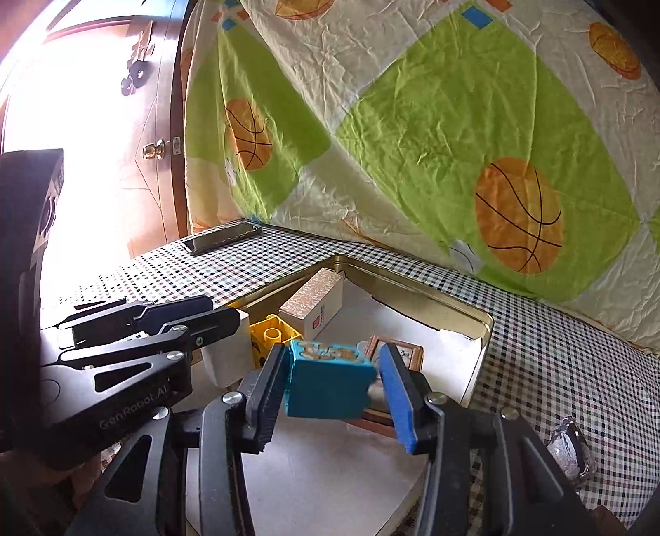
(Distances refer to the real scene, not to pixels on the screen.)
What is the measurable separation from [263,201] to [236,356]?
0.393m

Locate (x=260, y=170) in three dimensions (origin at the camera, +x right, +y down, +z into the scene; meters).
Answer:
(-0.145, -0.228, 0.461)

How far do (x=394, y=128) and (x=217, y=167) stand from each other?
0.447 meters

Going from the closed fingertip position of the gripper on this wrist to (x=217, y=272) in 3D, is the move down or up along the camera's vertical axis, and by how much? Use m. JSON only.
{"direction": "up", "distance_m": 0.053}

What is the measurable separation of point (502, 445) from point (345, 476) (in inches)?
4.64

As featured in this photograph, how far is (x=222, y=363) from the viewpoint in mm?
155

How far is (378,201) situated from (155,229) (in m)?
0.791

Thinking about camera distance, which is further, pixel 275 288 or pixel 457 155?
pixel 457 155

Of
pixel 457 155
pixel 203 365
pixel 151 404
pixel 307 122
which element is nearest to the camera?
pixel 151 404

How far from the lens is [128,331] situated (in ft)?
0.381

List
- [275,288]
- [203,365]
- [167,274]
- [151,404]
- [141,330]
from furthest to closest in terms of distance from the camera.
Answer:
[167,274] > [275,288] > [203,365] > [141,330] > [151,404]

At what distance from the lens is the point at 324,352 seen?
0.109m

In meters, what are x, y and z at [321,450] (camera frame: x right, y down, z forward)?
(-0.008, 0.112, 0.145)

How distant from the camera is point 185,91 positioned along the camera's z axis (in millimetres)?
445

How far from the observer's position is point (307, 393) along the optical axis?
0.343 feet

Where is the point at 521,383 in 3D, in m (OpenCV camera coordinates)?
(0.195, 0.104, 0.195)

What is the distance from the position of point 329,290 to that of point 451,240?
234mm

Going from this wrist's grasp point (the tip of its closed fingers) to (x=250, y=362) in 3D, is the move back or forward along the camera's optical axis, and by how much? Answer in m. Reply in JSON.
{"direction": "forward", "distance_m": 0.045}

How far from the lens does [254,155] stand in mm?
452

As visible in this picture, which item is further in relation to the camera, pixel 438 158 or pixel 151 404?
pixel 438 158

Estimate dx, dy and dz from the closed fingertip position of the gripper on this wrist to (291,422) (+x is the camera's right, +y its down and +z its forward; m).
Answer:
(-0.032, 0.064, 0.033)

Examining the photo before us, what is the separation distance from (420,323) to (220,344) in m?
0.211

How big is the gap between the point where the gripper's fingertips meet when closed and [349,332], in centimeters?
12.6

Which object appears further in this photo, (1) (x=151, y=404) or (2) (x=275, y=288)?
(2) (x=275, y=288)

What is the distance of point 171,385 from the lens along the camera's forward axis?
73mm

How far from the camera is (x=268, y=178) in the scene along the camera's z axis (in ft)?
1.516

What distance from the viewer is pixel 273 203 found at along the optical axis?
1.566 feet
